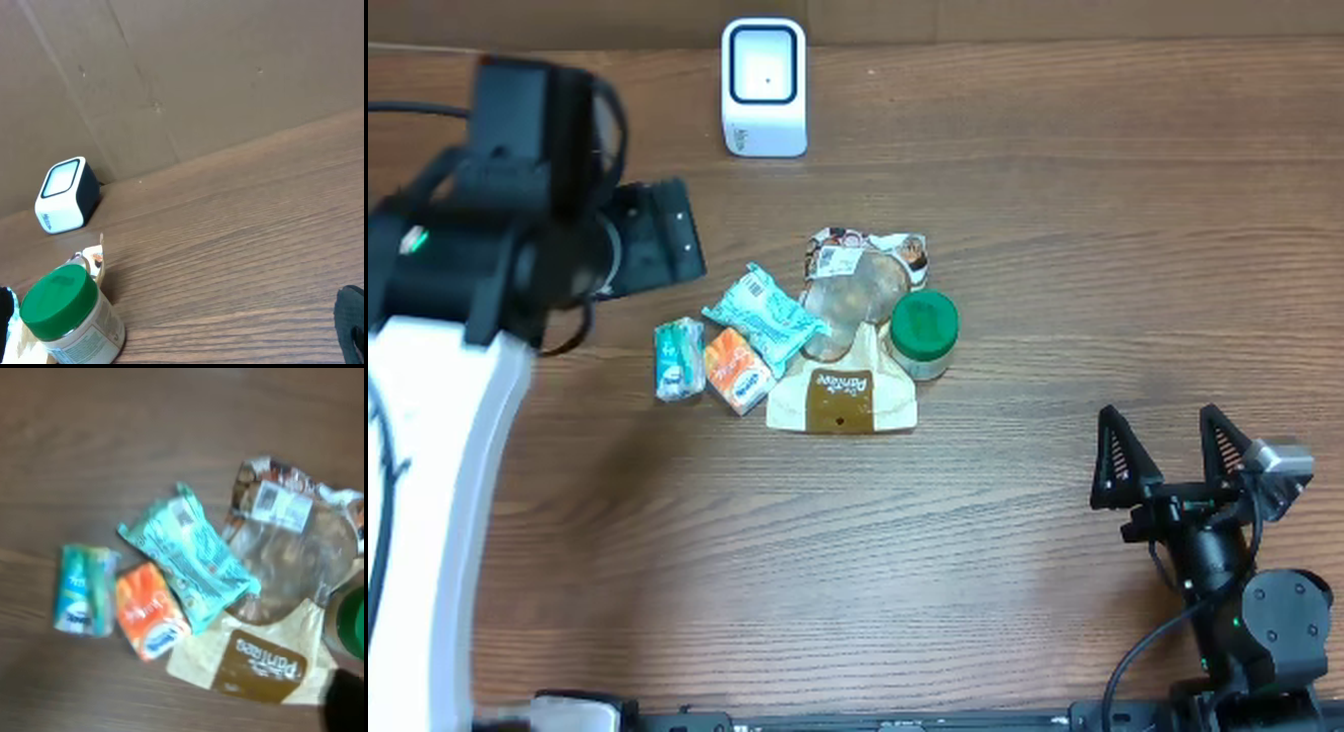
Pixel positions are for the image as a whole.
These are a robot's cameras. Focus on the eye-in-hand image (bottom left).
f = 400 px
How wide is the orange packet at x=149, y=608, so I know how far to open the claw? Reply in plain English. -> The true width of the orange packet at x=149, y=608 is 5.3 centimetres.
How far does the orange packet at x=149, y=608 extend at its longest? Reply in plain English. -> Tip to tip, the orange packet at x=149, y=608 measures about 7.7 centimetres.
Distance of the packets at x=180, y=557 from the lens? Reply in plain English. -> The range from the camera to the packets at x=180, y=557 is 36.1 centimetres.
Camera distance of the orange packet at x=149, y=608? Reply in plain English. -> The camera's distance to the orange packet at x=149, y=608 comes out to 35.1 centimetres.
